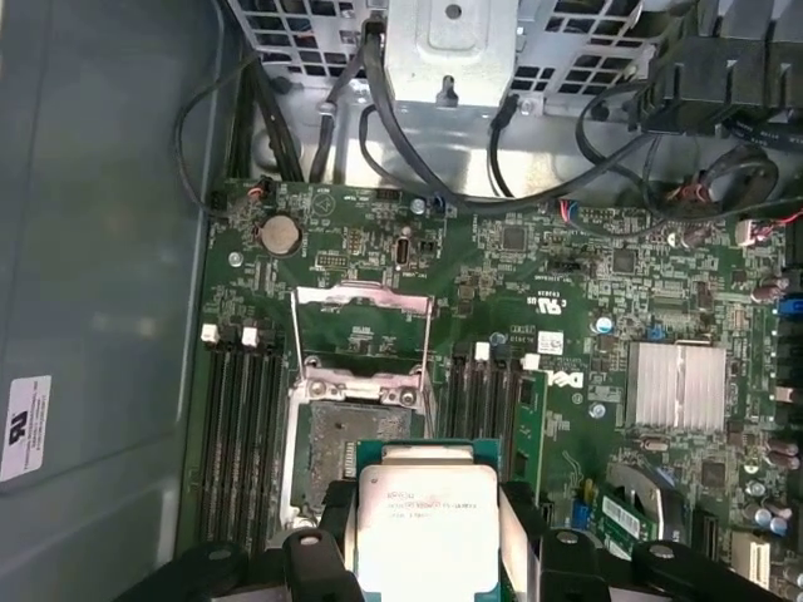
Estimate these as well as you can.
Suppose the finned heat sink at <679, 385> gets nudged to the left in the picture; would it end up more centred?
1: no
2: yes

2

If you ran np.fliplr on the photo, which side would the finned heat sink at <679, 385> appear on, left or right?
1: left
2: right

1

